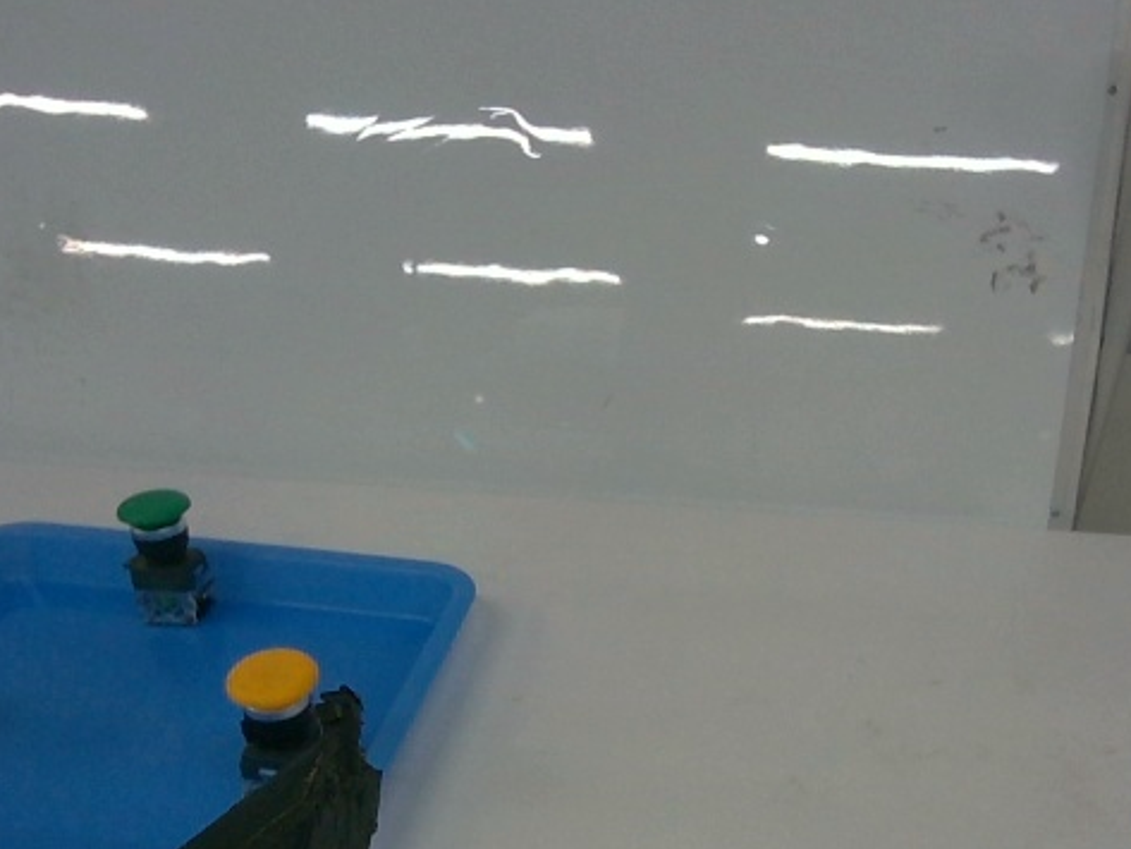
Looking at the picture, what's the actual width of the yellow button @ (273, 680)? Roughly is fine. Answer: 37mm
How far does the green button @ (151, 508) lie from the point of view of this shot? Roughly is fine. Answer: 528mm
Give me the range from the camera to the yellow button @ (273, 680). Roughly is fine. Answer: 410mm
